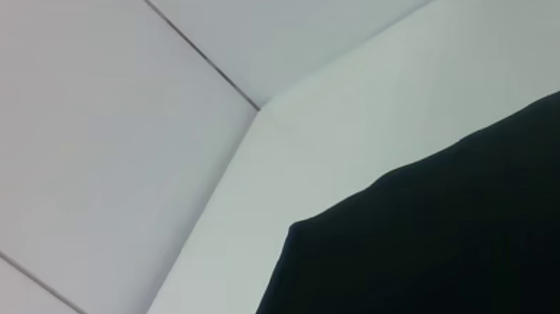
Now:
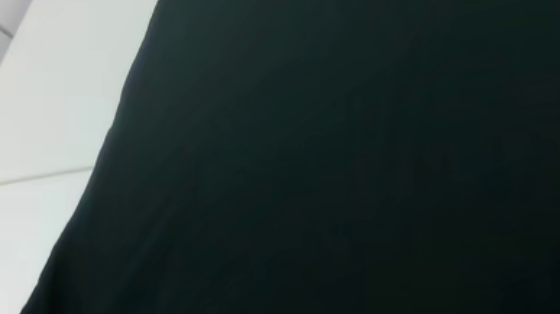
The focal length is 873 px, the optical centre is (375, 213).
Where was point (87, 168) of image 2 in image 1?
out of view
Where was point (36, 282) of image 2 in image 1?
out of view
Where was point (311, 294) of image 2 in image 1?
out of view
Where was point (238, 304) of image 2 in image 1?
out of view
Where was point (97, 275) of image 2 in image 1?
out of view
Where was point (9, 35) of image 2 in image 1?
out of view
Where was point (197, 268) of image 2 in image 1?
out of view
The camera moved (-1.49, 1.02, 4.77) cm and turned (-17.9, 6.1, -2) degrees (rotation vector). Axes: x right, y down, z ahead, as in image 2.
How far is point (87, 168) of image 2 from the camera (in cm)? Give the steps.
Same point in image 1: out of view, so can't triangulate
Depth ≈ 66.3 cm
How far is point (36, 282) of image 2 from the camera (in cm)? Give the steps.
Same point in image 1: out of view, so can't triangulate
Depth ≈ 62.0 cm
